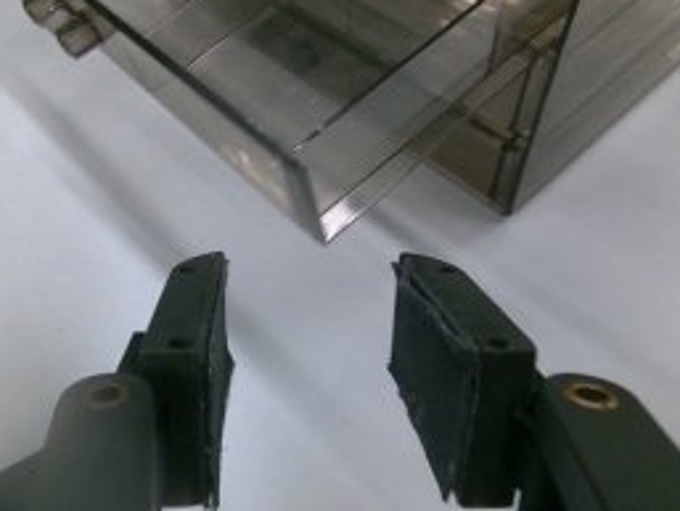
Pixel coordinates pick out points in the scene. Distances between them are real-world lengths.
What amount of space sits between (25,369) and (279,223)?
0.109 metres

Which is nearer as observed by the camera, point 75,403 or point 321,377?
point 75,403

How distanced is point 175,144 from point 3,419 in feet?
0.432

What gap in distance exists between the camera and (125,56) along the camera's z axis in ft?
0.540

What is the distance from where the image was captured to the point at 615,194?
0.217 metres

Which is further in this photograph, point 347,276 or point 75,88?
point 75,88

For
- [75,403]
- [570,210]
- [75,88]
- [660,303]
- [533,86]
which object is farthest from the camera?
[75,88]

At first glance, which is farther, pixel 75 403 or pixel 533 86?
pixel 533 86

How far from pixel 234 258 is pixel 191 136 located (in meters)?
0.069

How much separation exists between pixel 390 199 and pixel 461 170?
0.027 metres

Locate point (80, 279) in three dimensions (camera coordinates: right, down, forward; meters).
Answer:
(-0.102, 0.009, 0.215)

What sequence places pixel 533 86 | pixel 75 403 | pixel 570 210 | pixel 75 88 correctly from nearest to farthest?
1. pixel 75 403
2. pixel 533 86
3. pixel 570 210
4. pixel 75 88

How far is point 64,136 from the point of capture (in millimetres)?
258

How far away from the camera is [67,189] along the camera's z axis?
24.0 centimetres

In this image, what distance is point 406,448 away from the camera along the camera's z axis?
17.5 cm

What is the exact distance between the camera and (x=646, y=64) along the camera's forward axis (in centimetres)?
21.4

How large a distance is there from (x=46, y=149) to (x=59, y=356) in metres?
0.109

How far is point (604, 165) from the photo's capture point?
0.224 meters

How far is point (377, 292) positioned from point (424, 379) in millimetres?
111

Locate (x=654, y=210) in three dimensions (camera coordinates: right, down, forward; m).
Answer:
(0.106, -0.015, 0.213)

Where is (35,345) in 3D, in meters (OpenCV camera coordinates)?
(-0.113, 0.034, 0.201)

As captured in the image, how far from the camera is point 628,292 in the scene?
7.78 inches

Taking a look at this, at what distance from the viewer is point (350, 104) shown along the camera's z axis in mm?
119
